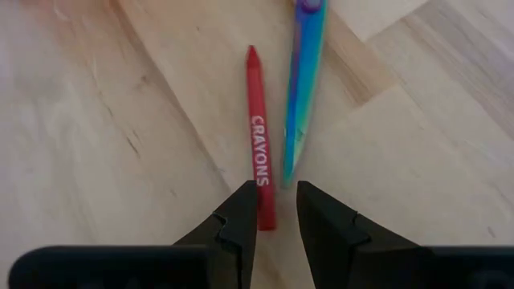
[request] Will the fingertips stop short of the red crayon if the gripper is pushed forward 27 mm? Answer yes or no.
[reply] no
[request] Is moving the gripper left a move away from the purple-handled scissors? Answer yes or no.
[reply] yes
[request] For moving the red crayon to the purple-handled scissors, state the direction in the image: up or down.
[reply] up
